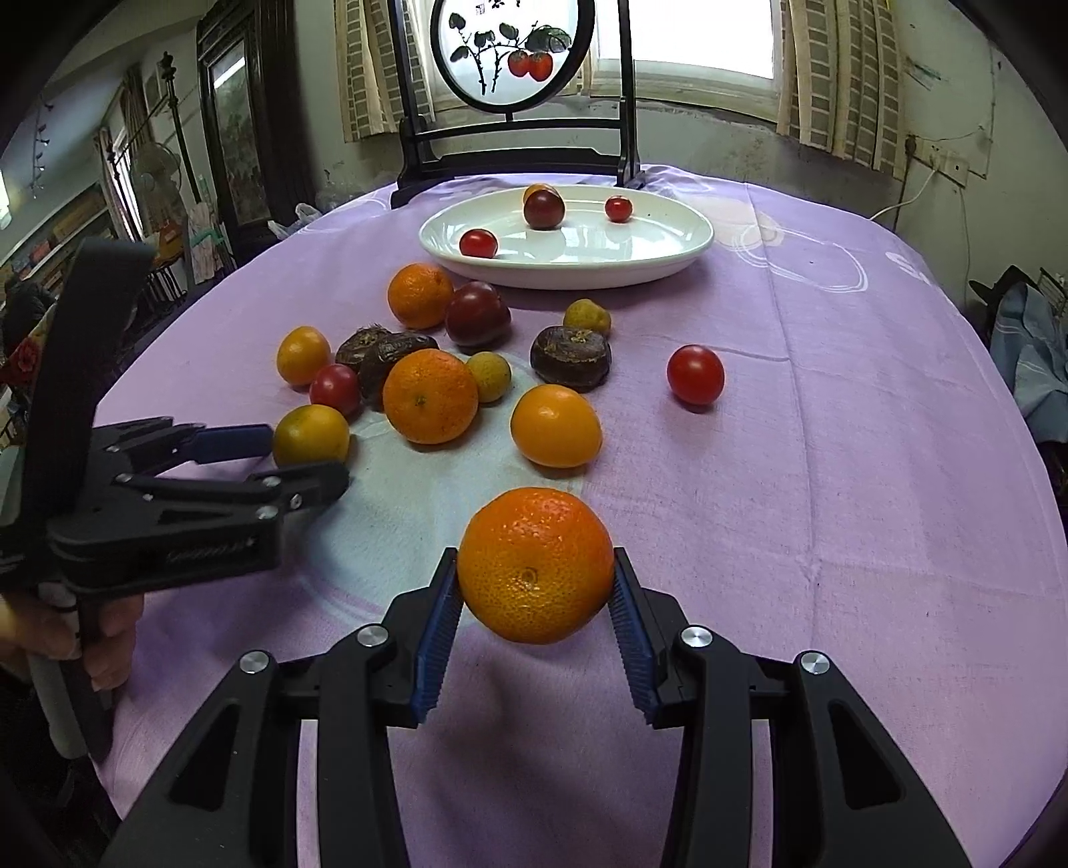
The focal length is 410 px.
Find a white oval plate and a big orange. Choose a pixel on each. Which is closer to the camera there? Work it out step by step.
White oval plate: pixel (591, 251), depth ≈ 31.7 cm
Big orange: pixel (535, 565), depth ≈ 9.6 cm
Comparison: 9.6 < 31.7
Closer: big orange
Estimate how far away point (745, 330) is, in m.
0.239
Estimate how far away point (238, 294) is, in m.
0.361
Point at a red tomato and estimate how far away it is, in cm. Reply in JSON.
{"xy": [695, 368], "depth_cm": 18.5}
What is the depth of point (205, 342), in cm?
30.3
